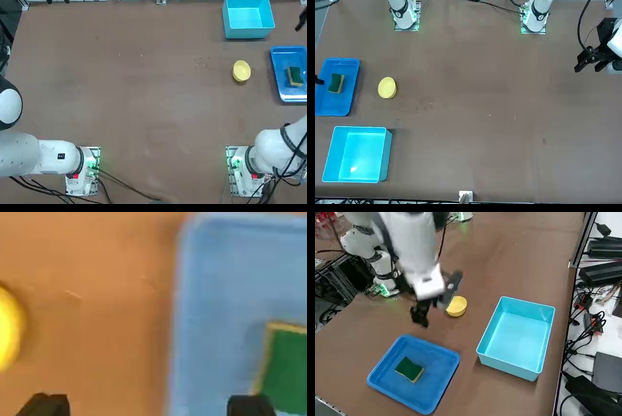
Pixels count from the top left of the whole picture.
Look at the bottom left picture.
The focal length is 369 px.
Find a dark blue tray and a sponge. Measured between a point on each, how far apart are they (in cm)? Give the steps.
Dark blue tray: pixel (200, 341), depth ≈ 45.3 cm
Sponge: pixel (291, 363), depth ≈ 42.4 cm
Offset in the image plane ≈ 10.5 cm
Depth offset = 45.3 - 42.4 = 2.9 cm
Distance = sqrt(offset in the image plane^2 + depth offset^2) = sqrt(10.5^2 + 2.9^2) = 10.9 cm
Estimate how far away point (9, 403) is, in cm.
50.0
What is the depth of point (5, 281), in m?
0.446
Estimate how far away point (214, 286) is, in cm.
43.0
